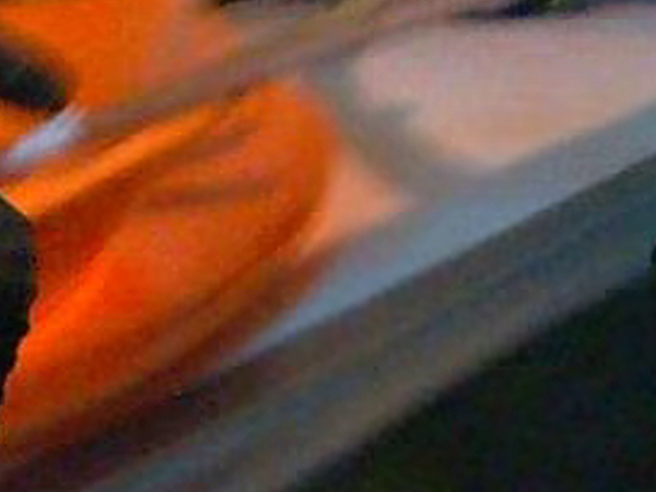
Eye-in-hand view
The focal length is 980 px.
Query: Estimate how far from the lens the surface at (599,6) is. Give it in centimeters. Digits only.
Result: 44
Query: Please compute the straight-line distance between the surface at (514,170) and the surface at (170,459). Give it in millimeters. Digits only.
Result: 160
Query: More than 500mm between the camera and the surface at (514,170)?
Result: No.
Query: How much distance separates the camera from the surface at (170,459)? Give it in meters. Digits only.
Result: 0.21
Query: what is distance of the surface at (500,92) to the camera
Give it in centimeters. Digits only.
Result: 37
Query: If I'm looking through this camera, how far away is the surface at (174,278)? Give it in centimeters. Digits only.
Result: 25
